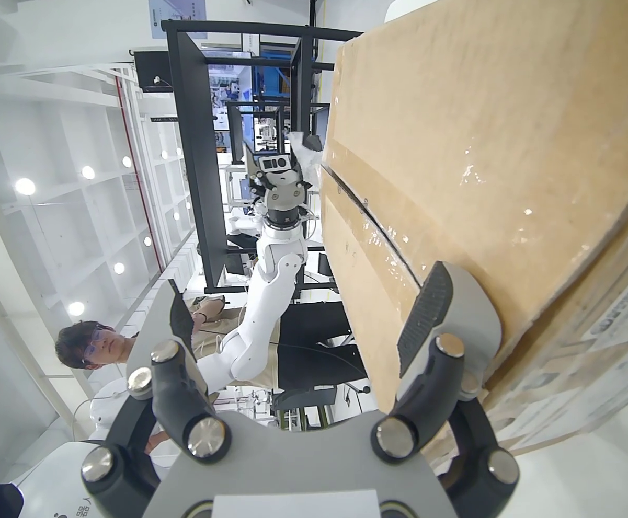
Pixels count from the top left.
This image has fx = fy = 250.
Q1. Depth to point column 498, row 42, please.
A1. 7.5 centimeters

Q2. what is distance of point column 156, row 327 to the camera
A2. 8.7 centimeters

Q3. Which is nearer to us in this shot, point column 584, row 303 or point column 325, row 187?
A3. Point column 584, row 303

